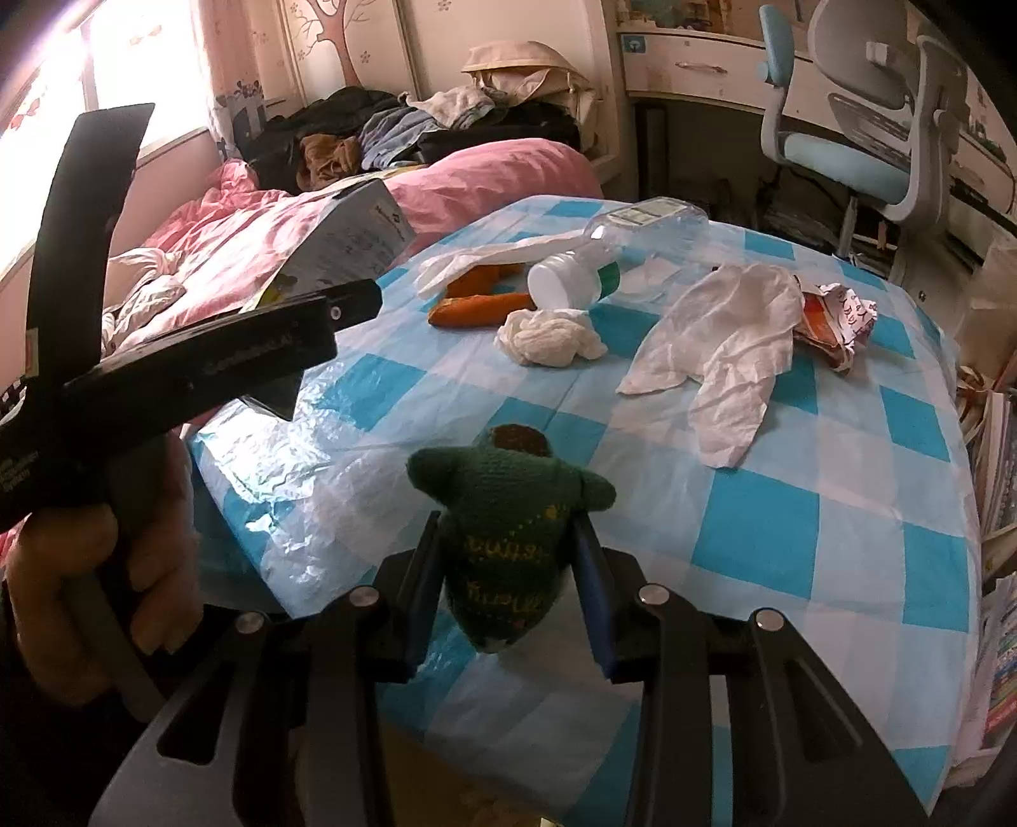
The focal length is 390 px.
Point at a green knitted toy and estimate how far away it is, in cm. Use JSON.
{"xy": [510, 527], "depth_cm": 10.2}
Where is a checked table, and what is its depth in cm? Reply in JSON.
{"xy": [750, 521], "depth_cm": 13.8}
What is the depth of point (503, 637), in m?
0.10
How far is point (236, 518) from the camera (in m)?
0.17
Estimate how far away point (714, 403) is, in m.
0.18
